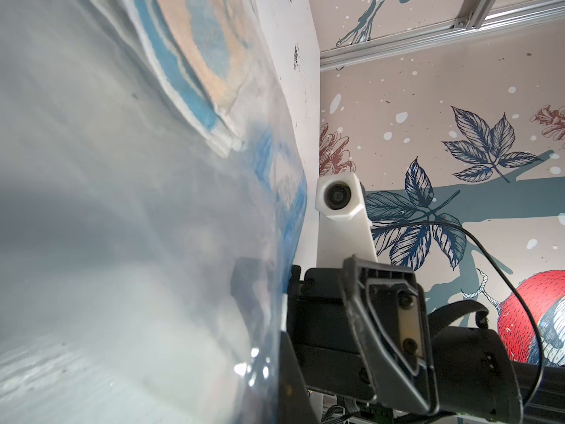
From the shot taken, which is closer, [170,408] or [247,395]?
[247,395]

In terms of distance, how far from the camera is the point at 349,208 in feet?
0.58

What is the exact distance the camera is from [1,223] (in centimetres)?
7.3

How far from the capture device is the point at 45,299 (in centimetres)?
8.6

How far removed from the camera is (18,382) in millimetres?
79

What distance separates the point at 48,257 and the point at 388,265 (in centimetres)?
14.6

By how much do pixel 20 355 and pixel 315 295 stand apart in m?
0.14

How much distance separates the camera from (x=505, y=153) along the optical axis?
61.2 centimetres

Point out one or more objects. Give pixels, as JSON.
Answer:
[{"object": "film", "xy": [117, 219]}]

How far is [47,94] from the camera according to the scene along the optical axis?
0.08m

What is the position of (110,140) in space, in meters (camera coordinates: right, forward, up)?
(-0.080, 0.106, 0.031)

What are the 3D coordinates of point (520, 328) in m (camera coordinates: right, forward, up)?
(0.549, 0.584, -0.251)

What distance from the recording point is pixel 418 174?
0.68 meters

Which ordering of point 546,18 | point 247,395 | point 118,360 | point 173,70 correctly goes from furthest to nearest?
point 546,18
point 173,70
point 118,360
point 247,395

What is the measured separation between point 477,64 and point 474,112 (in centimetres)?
13.6

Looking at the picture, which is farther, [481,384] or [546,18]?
[546,18]

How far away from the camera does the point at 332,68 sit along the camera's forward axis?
0.81m

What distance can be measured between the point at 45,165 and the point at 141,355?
0.330 feet
